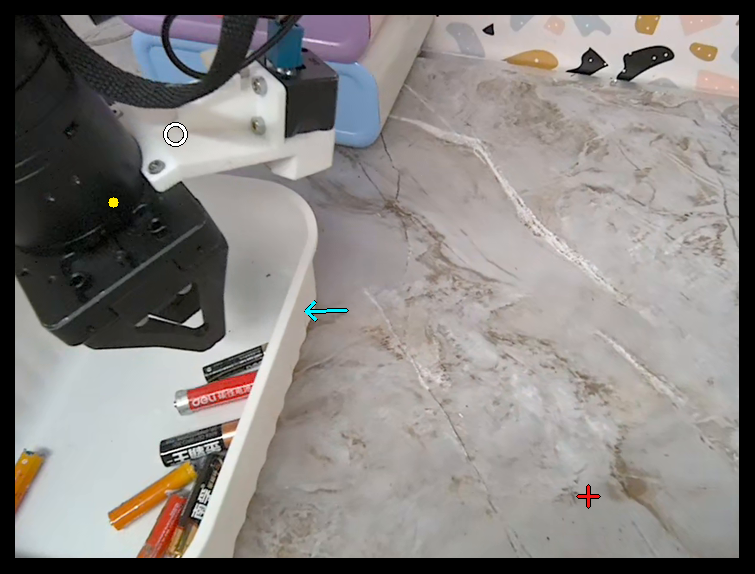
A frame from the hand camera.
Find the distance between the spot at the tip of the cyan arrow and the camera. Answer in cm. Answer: Estimated at 35.8cm.
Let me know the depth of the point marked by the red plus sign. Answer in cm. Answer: Maybe 30.2cm.
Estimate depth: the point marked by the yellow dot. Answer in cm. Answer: The depth is 23.0cm.
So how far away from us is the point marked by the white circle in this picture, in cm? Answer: Roughly 24.8cm from the viewpoint.
